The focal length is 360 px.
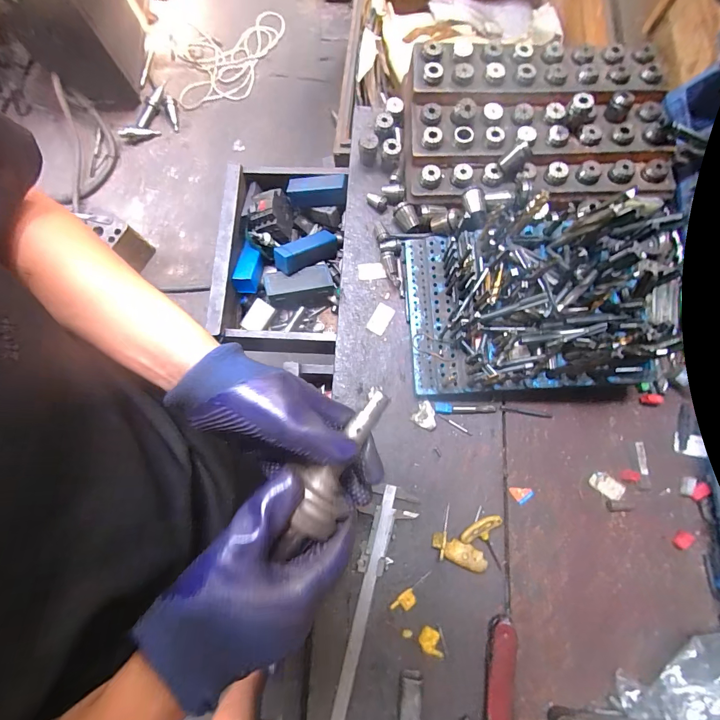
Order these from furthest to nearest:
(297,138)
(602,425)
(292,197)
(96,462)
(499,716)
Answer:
(297,138)
(292,197)
(602,425)
(499,716)
(96,462)

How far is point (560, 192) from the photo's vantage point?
522mm

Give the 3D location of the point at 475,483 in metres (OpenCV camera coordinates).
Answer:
(0.154, 0.164, 0.482)

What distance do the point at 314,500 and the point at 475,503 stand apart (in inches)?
11.68

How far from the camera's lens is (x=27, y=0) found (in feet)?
3.668

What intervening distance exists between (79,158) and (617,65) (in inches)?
71.36

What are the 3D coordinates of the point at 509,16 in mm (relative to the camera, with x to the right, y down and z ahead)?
(425, -974, 1025)

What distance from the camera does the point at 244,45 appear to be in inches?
59.08

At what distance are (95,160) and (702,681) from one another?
215.0cm

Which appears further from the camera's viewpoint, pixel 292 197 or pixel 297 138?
pixel 297 138

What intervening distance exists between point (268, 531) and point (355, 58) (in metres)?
0.925

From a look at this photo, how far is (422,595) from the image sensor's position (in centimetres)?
45.6

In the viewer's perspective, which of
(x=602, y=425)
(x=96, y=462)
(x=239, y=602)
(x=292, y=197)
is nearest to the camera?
(x=239, y=602)

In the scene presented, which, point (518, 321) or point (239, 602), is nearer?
point (239, 602)

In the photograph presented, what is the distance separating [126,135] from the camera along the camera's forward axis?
4.755 feet

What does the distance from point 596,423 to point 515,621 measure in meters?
0.274

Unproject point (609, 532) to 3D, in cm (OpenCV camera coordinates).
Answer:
(32.2, 22.2, 46.6)

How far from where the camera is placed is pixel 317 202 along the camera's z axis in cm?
65.6

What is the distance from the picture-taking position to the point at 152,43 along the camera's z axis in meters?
1.552

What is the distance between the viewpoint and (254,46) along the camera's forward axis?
60.55 inches

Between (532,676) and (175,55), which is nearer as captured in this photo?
(532,676)

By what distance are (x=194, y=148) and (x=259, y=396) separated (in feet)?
5.462

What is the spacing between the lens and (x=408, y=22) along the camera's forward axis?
1059mm
